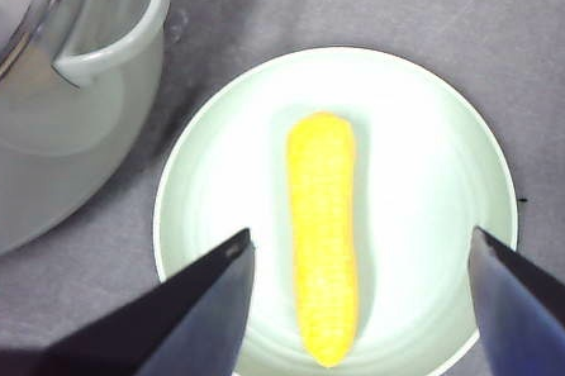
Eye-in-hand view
the corn span across ... 3 centimeters
the corn real-world length ... 13 centimeters
more distant of the plate / the corn ... the plate
